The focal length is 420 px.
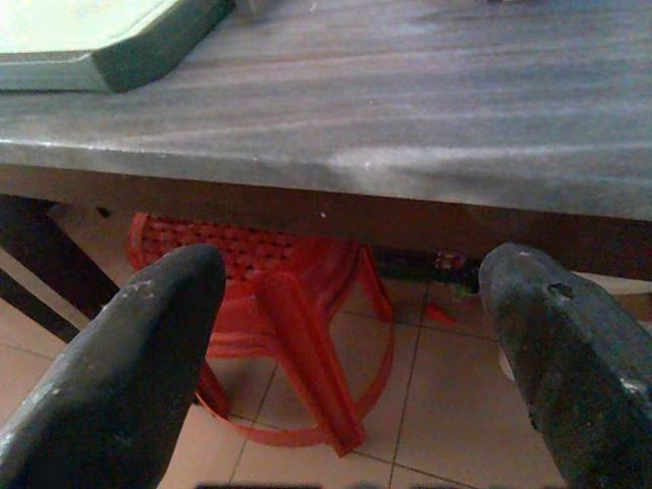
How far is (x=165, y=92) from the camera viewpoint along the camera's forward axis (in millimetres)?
213

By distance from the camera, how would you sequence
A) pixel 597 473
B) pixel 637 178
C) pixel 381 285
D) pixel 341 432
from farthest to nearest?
pixel 381 285
pixel 341 432
pixel 637 178
pixel 597 473

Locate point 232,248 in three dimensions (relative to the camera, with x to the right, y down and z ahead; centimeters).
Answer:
(-10.3, 0.6, 44.7)

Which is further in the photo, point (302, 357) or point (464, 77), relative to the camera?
point (302, 357)

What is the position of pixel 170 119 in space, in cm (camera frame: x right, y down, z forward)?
(-7.4, -5.8, 19.5)

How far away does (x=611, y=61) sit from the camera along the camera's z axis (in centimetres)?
16.5

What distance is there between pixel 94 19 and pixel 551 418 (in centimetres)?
28.5

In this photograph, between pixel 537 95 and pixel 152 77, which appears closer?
pixel 537 95

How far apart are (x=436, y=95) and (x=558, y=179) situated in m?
0.06

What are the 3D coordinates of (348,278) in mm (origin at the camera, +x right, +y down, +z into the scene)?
(26, 46, 534)

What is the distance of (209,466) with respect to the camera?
784 millimetres

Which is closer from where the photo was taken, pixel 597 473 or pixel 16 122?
pixel 597 473

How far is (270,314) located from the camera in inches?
17.77

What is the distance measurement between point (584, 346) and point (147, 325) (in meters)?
0.07

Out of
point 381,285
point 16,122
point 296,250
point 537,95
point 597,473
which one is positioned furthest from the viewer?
point 381,285

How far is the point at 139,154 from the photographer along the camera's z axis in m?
0.19

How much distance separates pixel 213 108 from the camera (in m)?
0.20

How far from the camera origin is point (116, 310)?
66 mm

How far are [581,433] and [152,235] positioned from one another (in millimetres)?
498

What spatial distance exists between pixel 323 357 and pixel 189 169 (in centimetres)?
40.4

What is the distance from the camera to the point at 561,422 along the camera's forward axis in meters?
0.07

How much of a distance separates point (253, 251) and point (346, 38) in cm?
26.7

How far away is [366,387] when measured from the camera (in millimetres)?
806
